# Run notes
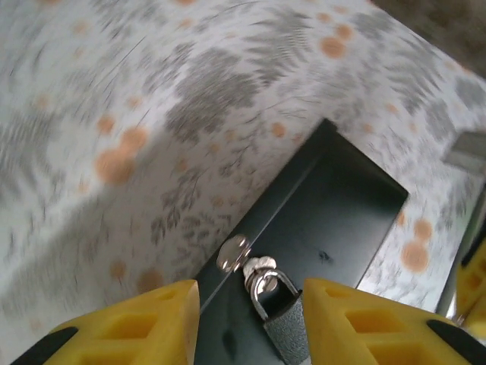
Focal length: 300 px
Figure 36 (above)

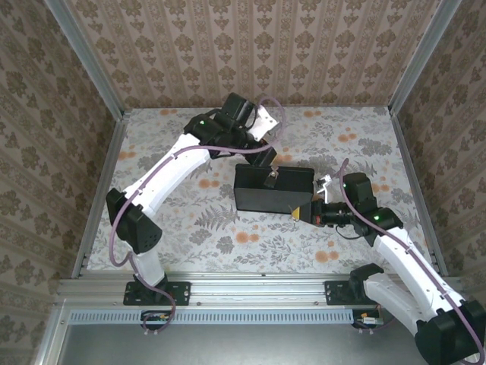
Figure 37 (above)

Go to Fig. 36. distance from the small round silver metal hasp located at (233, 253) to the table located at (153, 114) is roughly 10.6 inches
